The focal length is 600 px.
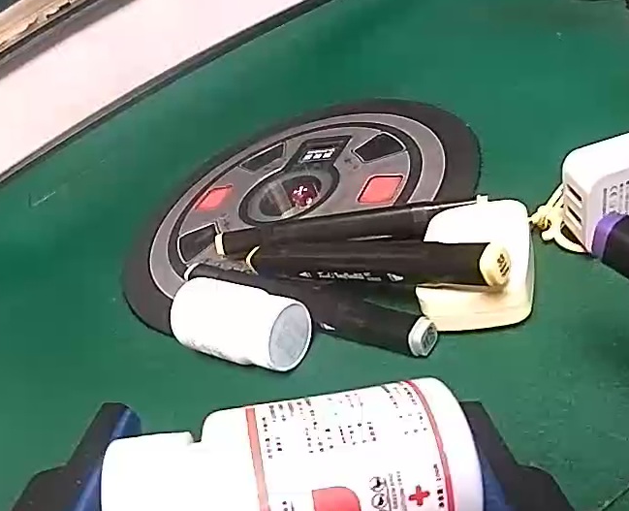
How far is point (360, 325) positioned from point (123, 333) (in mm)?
145

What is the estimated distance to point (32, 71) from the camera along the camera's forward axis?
1.175m

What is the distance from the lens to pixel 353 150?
37.3 centimetres

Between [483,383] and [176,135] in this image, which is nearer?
[483,383]

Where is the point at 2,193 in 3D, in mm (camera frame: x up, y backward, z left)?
(72, -619, 356)

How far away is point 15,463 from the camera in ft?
0.852

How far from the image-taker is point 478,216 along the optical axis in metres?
0.245

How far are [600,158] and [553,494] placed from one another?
16.6cm

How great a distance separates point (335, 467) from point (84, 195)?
1.541ft

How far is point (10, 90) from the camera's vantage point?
3.831ft

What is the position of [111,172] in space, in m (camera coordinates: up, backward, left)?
(0.076, -0.518, 0.183)

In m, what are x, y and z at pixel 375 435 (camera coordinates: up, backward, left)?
(-0.028, -0.090, -0.010)

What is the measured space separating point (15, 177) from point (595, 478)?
677 mm

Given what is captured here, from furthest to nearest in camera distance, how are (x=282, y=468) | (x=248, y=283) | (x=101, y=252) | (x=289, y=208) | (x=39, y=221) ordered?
(x=39, y=221), (x=101, y=252), (x=289, y=208), (x=248, y=283), (x=282, y=468)

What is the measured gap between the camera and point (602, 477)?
0.525 ft

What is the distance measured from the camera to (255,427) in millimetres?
93

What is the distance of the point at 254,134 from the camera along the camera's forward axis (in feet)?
1.495

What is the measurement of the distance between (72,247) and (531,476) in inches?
15.94

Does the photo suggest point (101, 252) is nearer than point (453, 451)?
No

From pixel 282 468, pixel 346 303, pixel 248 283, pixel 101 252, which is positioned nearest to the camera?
pixel 282 468

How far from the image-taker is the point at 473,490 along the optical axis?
0.284ft

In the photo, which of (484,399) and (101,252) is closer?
(484,399)

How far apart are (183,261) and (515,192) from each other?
7.41 inches
